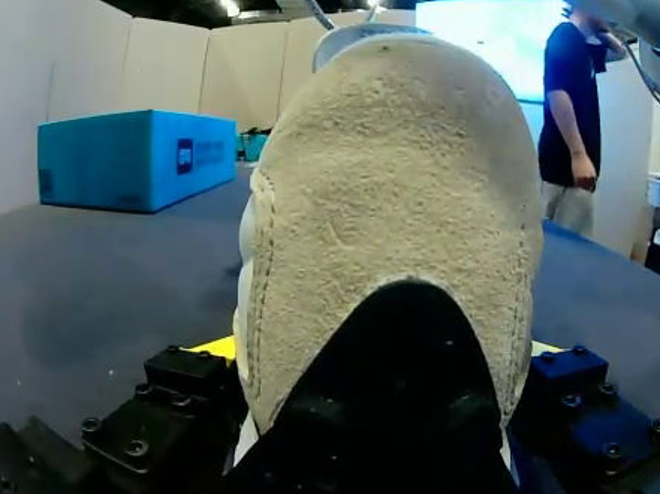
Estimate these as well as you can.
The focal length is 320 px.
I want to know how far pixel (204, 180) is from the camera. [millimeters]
557mm
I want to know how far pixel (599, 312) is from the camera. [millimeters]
175mm
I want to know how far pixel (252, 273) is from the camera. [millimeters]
63mm
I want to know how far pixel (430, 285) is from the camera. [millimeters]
55mm
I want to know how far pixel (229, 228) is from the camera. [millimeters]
361mm
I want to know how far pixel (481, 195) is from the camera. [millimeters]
56mm
